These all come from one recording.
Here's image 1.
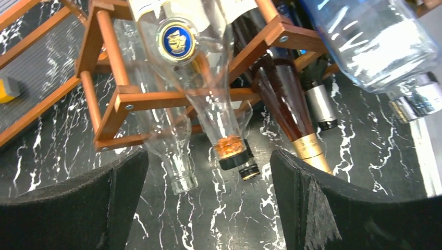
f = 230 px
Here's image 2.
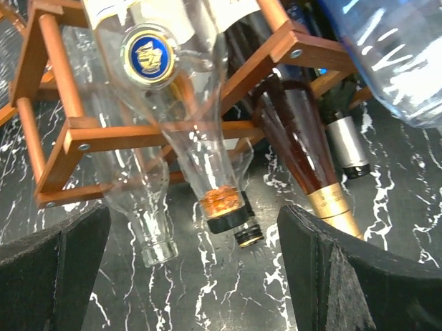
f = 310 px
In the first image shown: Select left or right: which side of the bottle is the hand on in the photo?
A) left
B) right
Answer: A) left
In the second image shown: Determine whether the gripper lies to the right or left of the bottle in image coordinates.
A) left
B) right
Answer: A) left
